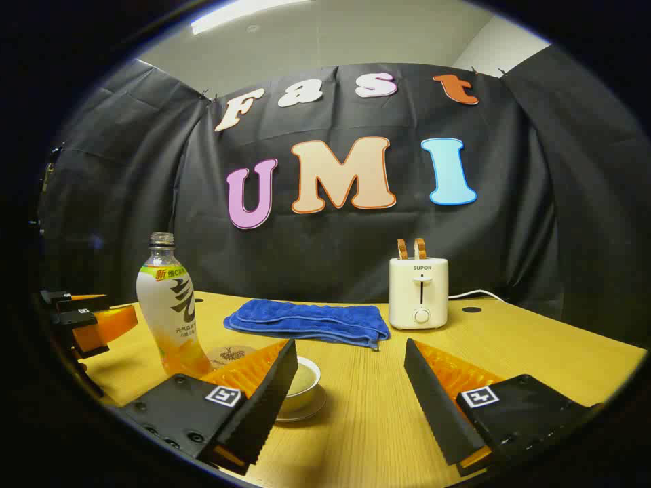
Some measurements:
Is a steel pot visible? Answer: no
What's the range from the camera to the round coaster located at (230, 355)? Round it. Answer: about 11 inches
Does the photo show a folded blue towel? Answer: yes
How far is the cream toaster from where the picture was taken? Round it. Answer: about 15 inches
